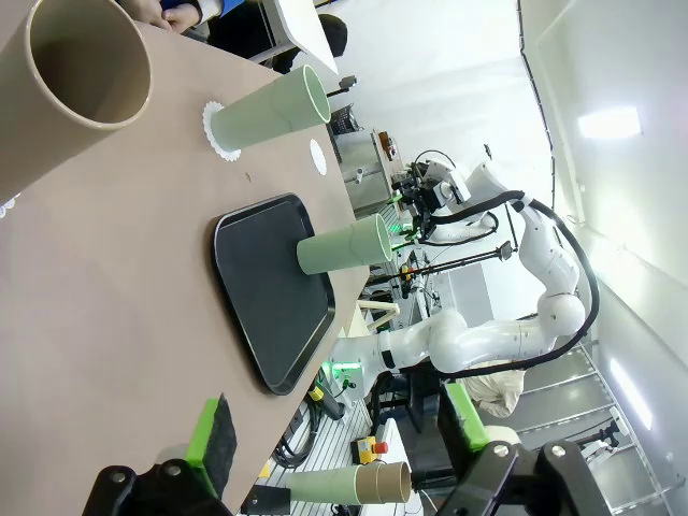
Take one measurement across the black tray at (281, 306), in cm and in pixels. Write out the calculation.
Real span ≈ 26.4 cm
Edge pixels: (250, 207), (303, 369)
Span in pixels = √((303 − 250)² + (369 − 207)²) = 170 px
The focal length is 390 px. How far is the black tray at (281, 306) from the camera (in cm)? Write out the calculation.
Distance = focal length × real span / span in pixels = 390 × 26.4 / 170 = 60.6 cm
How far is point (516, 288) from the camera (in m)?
3.16
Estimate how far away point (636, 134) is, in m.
2.08
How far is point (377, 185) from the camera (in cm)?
250.4
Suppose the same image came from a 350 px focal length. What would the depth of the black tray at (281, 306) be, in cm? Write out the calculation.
Distance = focal length × real span / span in pixels = 350 × 26.4 / 170 = 54.4 cm
